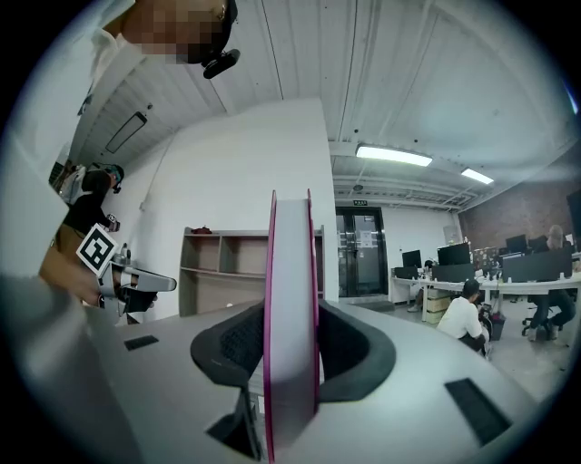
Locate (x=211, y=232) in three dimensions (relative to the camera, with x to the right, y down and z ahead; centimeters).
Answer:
(-50.0, -0.1, 77.0)

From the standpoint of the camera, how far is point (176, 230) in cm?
94.0

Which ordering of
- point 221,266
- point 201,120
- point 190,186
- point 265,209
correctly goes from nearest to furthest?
point 221,266 → point 265,209 → point 190,186 → point 201,120

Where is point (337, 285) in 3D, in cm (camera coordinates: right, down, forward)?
(25.3, 29.7, 72.7)

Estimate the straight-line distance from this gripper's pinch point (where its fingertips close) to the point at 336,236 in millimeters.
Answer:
736

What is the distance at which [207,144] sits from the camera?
3.765ft

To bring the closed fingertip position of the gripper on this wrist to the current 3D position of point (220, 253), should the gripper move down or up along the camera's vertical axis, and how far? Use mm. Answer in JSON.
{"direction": "down", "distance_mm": 64}

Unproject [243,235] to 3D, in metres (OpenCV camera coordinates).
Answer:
(-0.263, 0.014, 0.715)

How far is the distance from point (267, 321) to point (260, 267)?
2.450ft

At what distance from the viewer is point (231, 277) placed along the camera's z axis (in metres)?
0.801

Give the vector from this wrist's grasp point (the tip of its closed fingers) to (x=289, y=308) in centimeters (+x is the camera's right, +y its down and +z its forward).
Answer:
(0.5, -0.1, -2.0)

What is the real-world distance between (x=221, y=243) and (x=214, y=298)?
393 mm

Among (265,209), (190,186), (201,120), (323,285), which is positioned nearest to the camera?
(323,285)

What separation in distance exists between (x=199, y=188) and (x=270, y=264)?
1.263m

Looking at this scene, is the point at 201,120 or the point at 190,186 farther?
the point at 201,120

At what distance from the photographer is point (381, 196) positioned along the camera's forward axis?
3.232m

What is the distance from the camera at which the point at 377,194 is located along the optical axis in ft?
10.648

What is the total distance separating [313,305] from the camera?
87 mm

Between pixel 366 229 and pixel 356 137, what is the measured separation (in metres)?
2.569

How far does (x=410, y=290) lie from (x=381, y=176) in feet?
9.951

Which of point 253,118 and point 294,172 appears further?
point 253,118

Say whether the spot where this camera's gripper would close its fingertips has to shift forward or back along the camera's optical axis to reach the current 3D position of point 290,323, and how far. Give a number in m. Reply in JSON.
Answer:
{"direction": "back", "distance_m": 0.023}

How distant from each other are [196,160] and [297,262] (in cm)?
157.0

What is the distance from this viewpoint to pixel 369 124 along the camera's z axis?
1.442 metres

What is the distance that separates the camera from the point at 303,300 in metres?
0.087

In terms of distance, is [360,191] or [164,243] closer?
[164,243]

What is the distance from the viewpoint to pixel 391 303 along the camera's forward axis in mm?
2682
